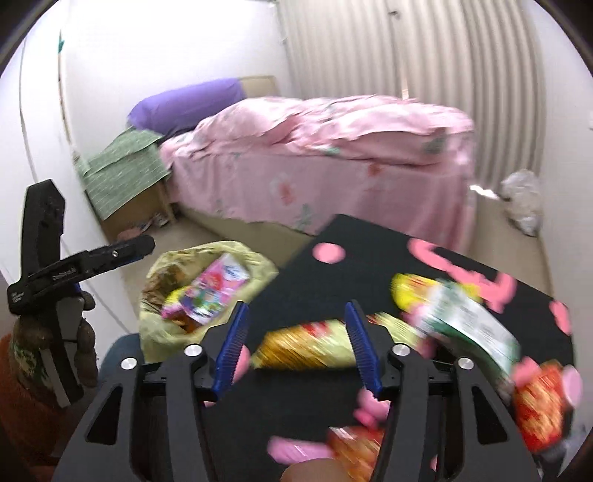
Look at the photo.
- what is distance of pixel (172,306) to the camera
Reply in plain English.
- 325 mm.
- What's the distance from my viewpoint to pixel (273,413)? Reply in plain English.
- Its depth is about 170 mm.
- Pixel (111,235) and pixel (273,413): distance? Reply in plain English.
- Roughly 2042 mm.
- For the log: distance between pixel (361,210) and pixel (195,313)? Reply in plain English.
- roughly 442 mm
- What's the z-distance of pixel (111,235) from the camera? Reply in plain English.
- Depth: 1470 mm.
- nearer the camera? pixel (472,328) or pixel (195,313)
Reply in plain English.
- Closer: pixel (472,328)
